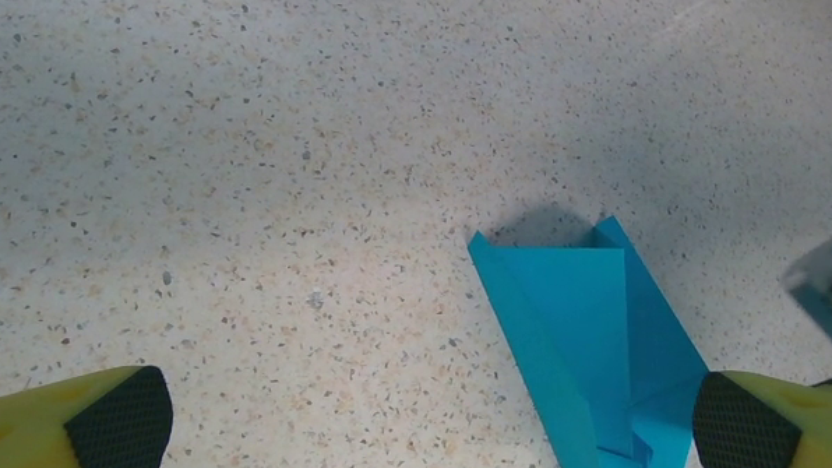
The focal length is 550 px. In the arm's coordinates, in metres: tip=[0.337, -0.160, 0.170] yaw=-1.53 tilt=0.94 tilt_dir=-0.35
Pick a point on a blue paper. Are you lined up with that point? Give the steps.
Blue paper: at (610, 365)
Spot straight below the gripper: (256, 402)
Offset right in the image: about 0.166 m
Offset up in the image: about 0.018 m
Image right, in the arm's axes = (cos(yaw), sin(yaw)) = (cos(-1.53), sin(-1.53)) = (0.041, -0.999)
Image up, in the arm's axes = (-sin(yaw), cos(yaw)) = (0.999, 0.041)
Move = offset right * image right + offset up * image up = 0.166 * (0.041, -0.999) + 0.018 * (0.999, 0.041) = (0.025, -0.165) m
Goal = tip + move = (0.337, -0.160) + (0.025, -0.165) = (0.362, -0.325) m
Distance to move = sqrt(0.025^2 + (-0.165)^2) = 0.167 m
Lined up (within 0.02 m)? 0.167 >= 0.02, so no
